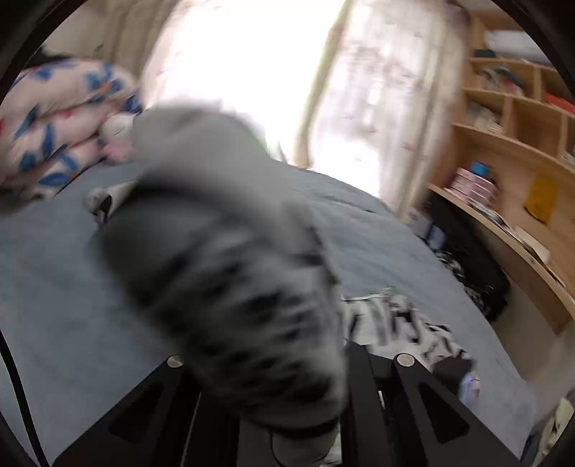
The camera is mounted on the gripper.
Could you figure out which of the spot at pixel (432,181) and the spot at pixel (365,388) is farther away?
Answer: the spot at pixel (432,181)
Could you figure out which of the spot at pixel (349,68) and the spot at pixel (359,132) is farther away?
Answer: the spot at pixel (359,132)
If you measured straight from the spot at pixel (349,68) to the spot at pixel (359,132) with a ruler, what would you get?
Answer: 402 millimetres
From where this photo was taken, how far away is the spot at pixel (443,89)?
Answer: 890 millimetres
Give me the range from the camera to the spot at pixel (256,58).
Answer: 856 millimetres
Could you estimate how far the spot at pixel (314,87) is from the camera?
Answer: 955 millimetres
